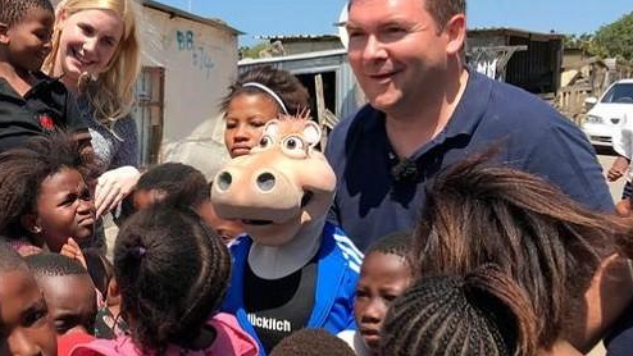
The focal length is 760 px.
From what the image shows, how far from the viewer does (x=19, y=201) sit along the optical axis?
8.56 feet

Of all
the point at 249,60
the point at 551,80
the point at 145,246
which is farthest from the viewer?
the point at 551,80

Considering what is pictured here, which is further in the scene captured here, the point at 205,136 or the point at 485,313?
the point at 205,136

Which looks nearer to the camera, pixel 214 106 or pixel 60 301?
pixel 60 301

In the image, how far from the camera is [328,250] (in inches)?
89.8

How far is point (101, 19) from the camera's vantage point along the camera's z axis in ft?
10.1

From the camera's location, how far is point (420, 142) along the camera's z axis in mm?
2461

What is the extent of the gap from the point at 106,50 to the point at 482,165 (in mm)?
2000

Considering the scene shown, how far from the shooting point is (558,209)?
1562 millimetres

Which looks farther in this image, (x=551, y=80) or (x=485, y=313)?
(x=551, y=80)

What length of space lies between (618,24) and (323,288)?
48.0 meters

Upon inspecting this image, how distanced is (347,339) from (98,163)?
151 centimetres

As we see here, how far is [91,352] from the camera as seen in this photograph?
1.76 m

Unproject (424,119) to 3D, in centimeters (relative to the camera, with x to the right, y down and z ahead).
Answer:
(35, -19, 245)

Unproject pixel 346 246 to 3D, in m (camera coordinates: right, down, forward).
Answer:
(0.09, 0.21, 2.32)

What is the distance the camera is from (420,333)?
4.63 feet

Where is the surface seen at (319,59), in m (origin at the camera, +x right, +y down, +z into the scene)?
(0.05, -1.99, 12.71)

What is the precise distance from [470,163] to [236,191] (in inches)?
27.4

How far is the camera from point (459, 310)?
1415mm

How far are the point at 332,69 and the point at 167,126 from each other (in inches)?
120

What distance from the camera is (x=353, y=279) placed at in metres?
2.23

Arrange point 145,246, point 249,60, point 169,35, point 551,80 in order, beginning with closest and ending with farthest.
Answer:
point 145,246 < point 169,35 < point 249,60 < point 551,80

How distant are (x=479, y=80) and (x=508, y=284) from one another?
1218 millimetres
